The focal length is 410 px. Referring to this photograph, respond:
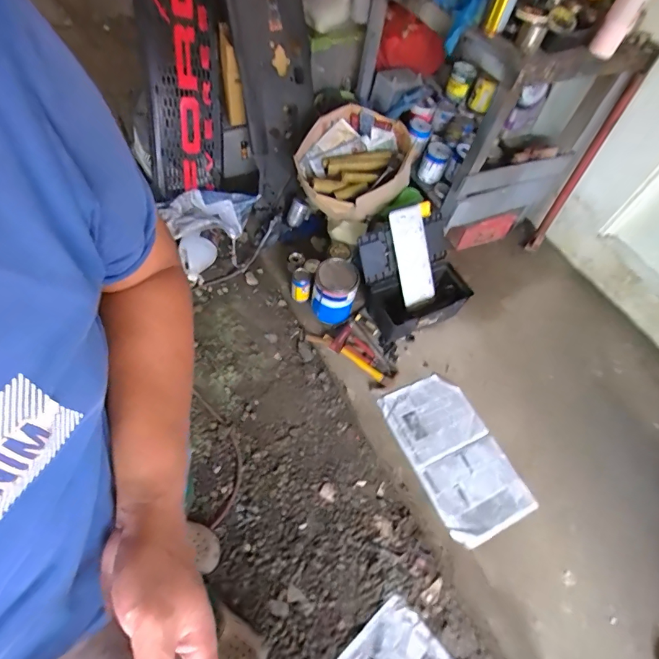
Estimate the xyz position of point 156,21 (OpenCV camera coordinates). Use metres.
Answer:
(-0.667, -1.187, 1.565)

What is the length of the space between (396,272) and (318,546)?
101.2 cm

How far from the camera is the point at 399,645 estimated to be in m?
1.17

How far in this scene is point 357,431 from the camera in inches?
58.80

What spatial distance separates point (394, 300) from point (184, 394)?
1.36 meters

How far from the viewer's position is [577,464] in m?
1.49

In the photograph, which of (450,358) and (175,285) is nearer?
(175,285)

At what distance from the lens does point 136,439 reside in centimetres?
31.7

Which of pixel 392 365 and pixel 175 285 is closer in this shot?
pixel 175 285

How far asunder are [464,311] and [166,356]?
5.579ft

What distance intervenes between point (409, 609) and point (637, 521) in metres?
0.85

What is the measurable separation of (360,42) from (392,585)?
7.361 feet

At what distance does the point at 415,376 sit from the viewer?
5.104 ft

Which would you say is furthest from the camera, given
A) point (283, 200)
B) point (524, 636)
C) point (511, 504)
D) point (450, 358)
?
point (283, 200)

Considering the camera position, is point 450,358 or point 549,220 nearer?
point 450,358

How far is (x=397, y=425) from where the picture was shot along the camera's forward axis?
4.797 ft

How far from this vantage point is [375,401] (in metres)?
1.51

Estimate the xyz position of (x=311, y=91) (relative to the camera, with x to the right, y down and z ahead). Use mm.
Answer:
(-85, -1108, 1889)

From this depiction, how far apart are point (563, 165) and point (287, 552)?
5.788ft

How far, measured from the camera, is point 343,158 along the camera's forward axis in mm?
1732

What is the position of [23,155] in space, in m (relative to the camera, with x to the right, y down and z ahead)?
(-0.141, -0.080, 0.187)

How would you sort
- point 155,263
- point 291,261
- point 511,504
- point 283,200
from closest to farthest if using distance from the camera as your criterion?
point 155,263, point 511,504, point 291,261, point 283,200

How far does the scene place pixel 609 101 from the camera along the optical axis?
4.730ft
